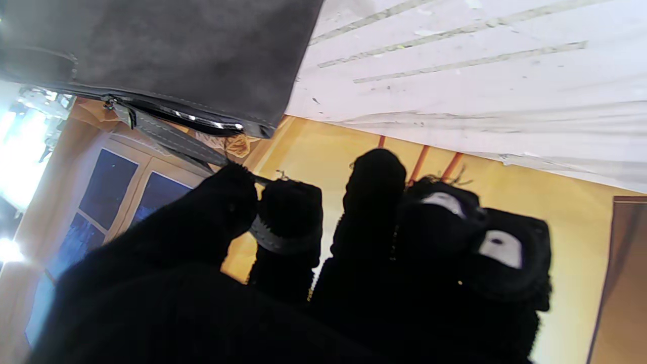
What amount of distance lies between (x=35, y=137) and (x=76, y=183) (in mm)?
2799

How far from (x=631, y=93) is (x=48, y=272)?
4.516ft

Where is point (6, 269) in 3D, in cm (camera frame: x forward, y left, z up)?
(98.4, 115.4, -30.9)

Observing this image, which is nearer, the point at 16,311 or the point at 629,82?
the point at 629,82

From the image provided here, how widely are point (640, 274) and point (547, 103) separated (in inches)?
12.04

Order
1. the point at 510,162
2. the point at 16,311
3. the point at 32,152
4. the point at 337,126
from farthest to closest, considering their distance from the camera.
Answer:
the point at 32,152 → the point at 16,311 → the point at 337,126 → the point at 510,162

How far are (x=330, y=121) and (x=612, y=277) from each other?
0.545 metres

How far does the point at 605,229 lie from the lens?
1.356 ft

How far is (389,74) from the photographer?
0.356 metres

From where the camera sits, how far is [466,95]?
341mm

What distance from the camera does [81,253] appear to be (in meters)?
0.842

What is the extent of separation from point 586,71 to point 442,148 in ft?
1.040

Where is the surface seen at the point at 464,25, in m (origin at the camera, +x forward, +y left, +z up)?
(0.240, -0.125, 0.140)

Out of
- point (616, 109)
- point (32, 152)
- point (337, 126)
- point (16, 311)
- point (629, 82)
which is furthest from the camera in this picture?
point (32, 152)

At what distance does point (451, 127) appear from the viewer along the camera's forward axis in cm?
43.9

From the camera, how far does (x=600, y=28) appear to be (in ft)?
0.641

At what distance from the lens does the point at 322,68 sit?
1.328ft

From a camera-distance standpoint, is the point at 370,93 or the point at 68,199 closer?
the point at 370,93

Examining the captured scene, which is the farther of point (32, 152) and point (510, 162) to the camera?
point (32, 152)

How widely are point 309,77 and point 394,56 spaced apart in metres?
0.165

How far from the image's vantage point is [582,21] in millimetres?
196

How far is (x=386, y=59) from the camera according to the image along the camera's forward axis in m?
0.330

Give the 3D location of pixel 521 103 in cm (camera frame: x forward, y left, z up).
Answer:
(31.6, -23.0, 9.3)
